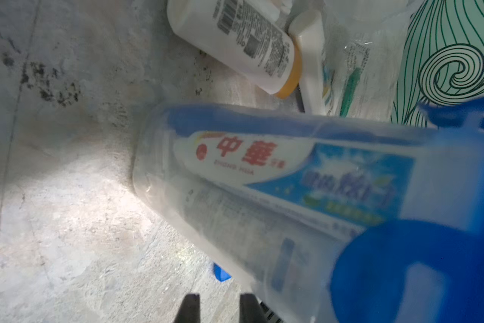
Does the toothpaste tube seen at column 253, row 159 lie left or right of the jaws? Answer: right
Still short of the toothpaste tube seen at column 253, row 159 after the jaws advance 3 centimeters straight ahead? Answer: no
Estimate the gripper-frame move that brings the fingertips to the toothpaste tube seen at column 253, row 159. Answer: 1.2 centimeters right, 4.9 centimeters up, 1.6 centimeters forward
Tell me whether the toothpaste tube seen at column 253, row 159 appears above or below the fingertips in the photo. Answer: above
